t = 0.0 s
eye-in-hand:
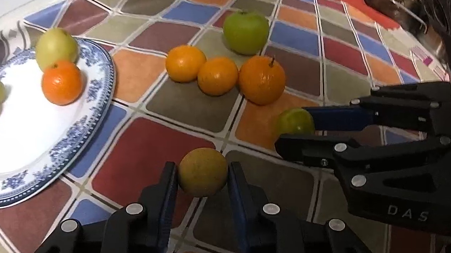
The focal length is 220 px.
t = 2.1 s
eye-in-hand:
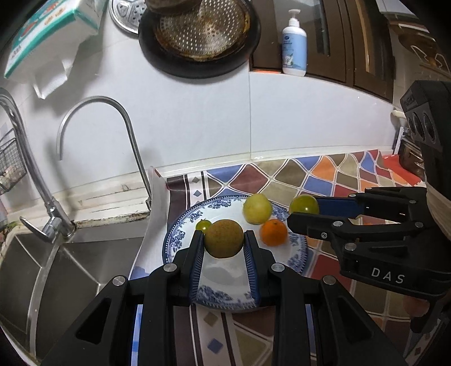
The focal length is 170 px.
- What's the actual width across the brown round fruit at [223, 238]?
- 1.0 in.
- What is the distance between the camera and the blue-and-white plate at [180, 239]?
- 10.4 in.
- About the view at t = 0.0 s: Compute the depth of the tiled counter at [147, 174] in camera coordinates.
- 5.6 in.
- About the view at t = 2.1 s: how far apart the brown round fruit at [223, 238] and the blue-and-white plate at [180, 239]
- 7.0 in.
